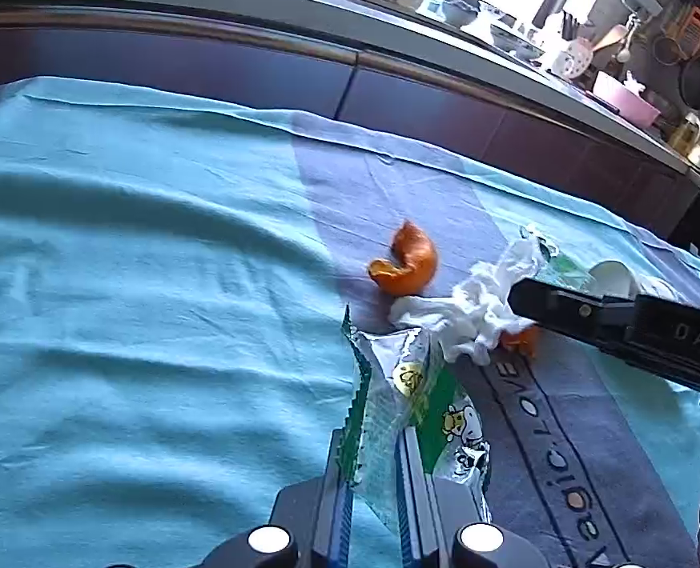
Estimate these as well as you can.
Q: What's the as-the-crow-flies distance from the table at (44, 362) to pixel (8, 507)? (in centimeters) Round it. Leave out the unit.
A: 6
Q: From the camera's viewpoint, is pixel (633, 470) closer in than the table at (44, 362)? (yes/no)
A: no
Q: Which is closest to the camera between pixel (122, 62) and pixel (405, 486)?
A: pixel (405, 486)
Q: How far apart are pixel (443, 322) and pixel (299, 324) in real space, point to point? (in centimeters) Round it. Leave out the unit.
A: 7
